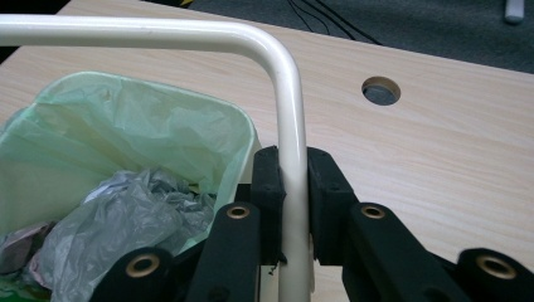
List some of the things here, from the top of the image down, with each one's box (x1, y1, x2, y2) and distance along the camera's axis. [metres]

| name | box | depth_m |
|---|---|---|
| green plastic bag | [0, 72, 259, 234] | 0.200 |
| gray plastic bag | [37, 170, 214, 302] | 0.181 |

